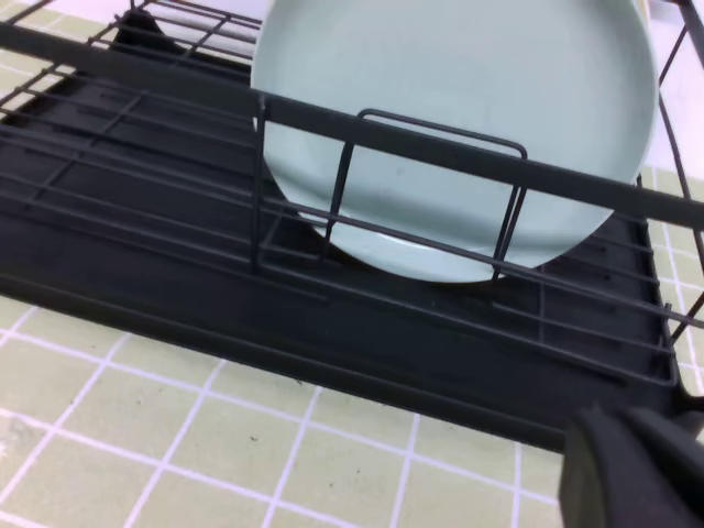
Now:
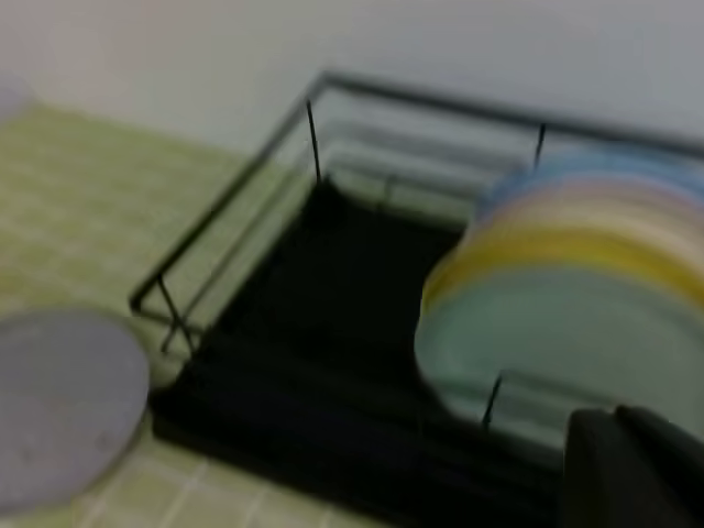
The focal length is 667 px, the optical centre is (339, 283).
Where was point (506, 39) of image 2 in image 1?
out of view
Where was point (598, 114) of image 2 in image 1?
out of view
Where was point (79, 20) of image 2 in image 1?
out of view
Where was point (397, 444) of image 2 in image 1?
[216, 252]
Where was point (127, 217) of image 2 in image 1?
out of view
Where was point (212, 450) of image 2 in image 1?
out of view
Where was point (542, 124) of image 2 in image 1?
out of view
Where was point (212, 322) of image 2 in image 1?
out of view
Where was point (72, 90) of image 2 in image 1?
out of view
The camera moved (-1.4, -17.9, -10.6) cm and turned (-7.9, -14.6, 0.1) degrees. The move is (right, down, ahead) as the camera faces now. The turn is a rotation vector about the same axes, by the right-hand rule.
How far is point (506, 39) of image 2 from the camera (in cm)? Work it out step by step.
Match in image 1: out of view, so can't triangulate
Depth by eye ≈ 48.1 cm
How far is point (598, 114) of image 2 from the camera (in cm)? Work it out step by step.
Match in image 1: out of view, so can't triangulate
Depth by eye ≈ 49.9 cm
